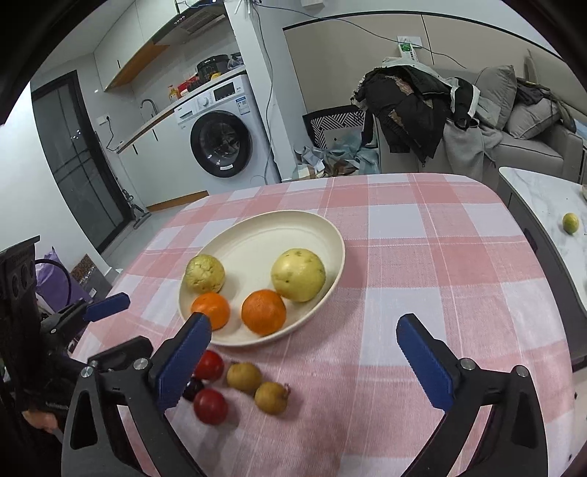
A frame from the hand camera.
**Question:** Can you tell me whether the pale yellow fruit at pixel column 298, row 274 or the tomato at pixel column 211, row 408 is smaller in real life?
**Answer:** The tomato.

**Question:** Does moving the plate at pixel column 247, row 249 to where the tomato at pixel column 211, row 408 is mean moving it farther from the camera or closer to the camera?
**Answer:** Closer.

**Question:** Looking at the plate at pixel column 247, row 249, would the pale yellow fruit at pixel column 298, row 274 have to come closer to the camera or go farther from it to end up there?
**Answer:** Farther.

